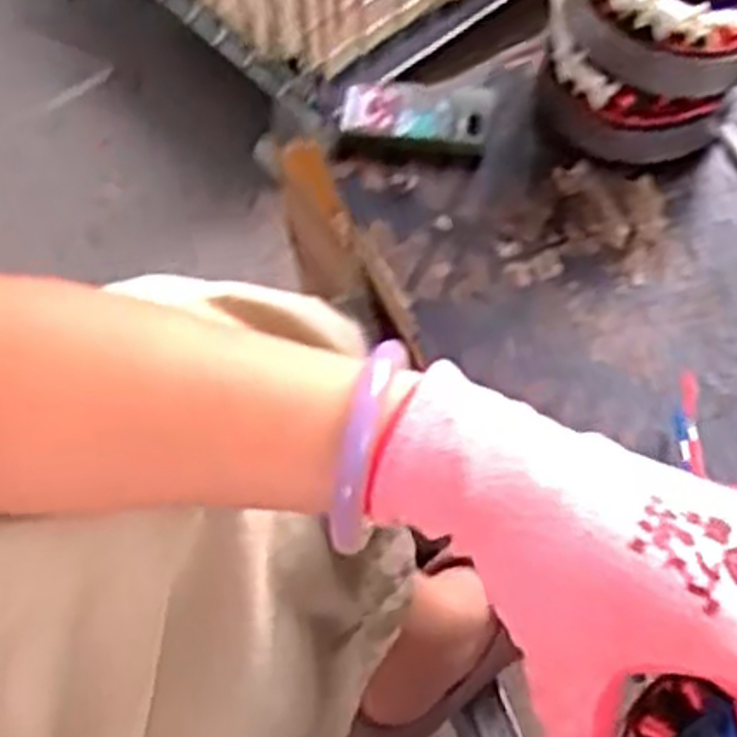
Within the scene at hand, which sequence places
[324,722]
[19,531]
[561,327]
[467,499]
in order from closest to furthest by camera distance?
[467,499] < [19,531] < [561,327] < [324,722]

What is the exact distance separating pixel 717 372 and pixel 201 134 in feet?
3.062

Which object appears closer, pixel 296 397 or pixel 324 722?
pixel 296 397

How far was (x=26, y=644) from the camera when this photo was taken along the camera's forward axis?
15.17 inches

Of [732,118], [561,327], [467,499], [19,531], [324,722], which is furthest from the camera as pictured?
[324,722]

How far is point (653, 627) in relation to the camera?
319mm

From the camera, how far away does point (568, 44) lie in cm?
46.8

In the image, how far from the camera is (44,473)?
1.222 ft

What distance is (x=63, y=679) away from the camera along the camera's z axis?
0.393 meters

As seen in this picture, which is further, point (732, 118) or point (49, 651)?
point (732, 118)

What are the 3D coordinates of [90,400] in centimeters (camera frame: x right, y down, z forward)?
(-9.1, 1.1, 35.9)

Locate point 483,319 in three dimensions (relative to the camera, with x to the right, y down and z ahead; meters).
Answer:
(0.048, -0.020, 0.459)

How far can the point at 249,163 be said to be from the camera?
4.099 ft

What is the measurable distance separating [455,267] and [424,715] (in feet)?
1.279

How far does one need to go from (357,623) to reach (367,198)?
224mm

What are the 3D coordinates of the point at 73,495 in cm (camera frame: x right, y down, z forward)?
(-10.1, 4.4, 37.6)

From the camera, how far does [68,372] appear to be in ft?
1.167

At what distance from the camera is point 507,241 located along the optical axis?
1.571 ft

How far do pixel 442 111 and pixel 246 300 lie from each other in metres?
0.142

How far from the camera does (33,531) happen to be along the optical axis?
37.8cm

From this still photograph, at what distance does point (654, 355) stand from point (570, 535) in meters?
0.151

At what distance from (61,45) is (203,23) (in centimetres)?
29.4

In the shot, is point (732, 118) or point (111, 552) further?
point (732, 118)
